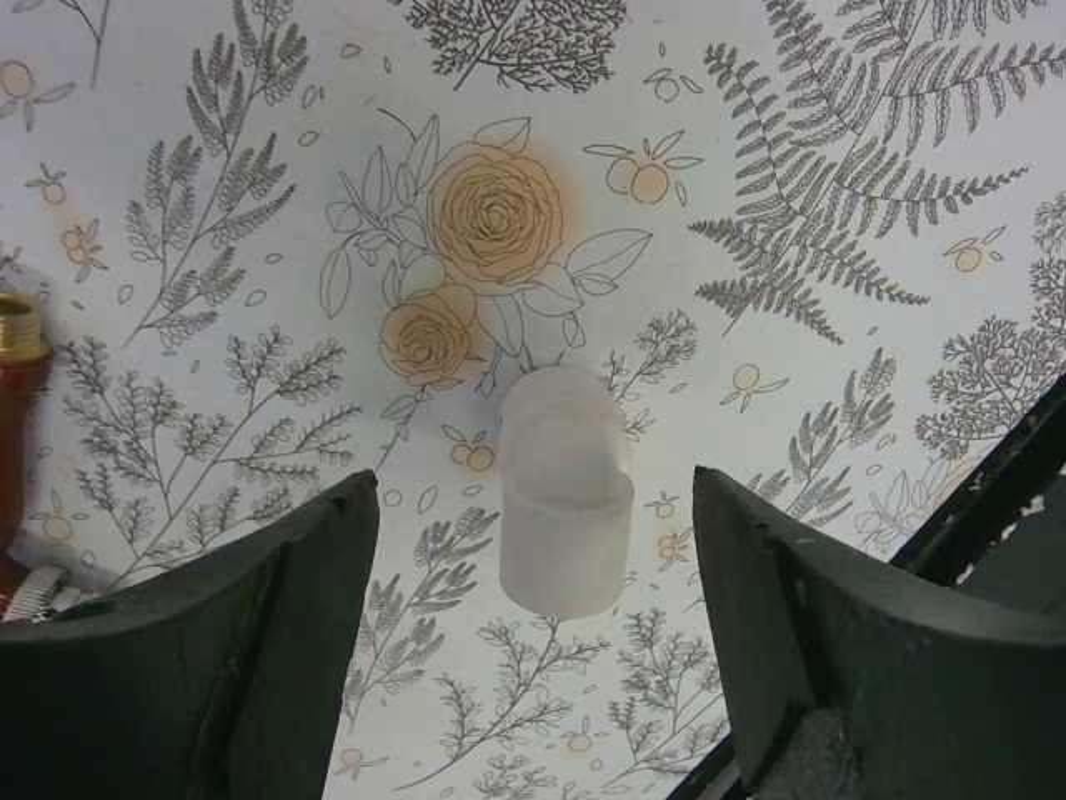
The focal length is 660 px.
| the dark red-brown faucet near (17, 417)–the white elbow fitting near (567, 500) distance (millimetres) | 159 |
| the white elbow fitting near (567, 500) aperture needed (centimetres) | 3.3 |
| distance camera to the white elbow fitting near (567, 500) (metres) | 0.154 |
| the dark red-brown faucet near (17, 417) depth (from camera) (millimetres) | 184 |
